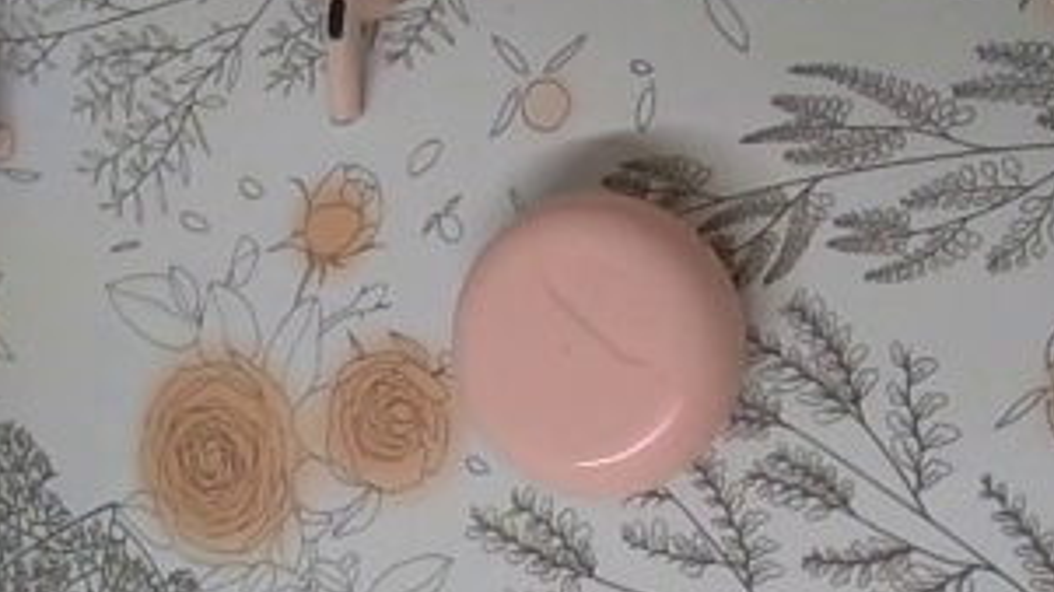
Input: Which side of the pink disc, right or left as the camera sees it, would you poke so that it slides farther from the earbuds at pixel [358, 22]?
Output: left
Input: If the earbuds at pixel [358, 22] were pushed a little toward the right edge of the frame, would it get farther from the centre?
Output: no
Input: In pixel coordinates where y counts downward from the top row, which of the pink disc or the earbuds at pixel [358, 22] has the larger y value?
Output: the pink disc
Input: If you index the photo as a matrix with rows counted from the top, does the earbuds at pixel [358, 22] sit in a later row than the pink disc?
Output: no
